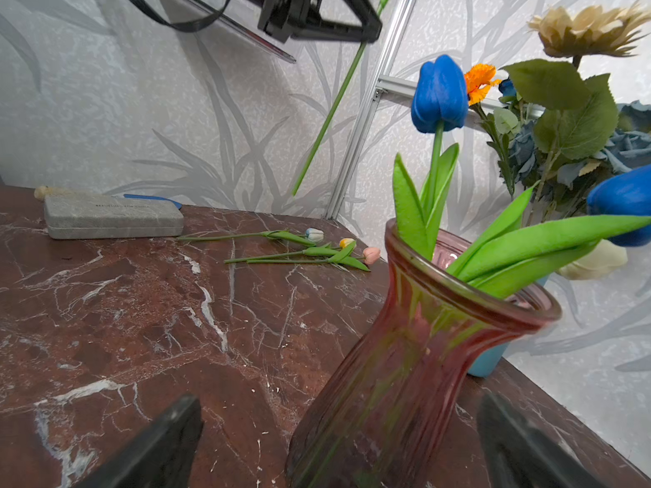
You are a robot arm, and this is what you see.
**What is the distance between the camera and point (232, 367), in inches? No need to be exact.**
12

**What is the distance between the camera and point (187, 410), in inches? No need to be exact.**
3

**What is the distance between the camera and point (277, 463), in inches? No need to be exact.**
10

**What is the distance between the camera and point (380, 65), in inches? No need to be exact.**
31

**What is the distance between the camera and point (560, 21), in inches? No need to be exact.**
10

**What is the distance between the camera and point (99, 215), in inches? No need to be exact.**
16

